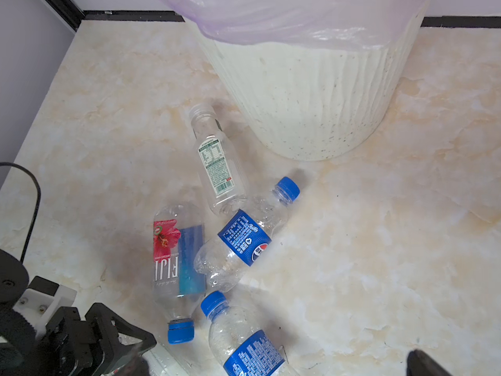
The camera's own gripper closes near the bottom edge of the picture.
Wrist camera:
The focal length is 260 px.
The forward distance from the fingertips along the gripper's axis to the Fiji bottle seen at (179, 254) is 212 mm.
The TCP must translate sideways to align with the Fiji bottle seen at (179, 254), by 118 mm left.
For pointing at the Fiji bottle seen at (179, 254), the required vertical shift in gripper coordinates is down.
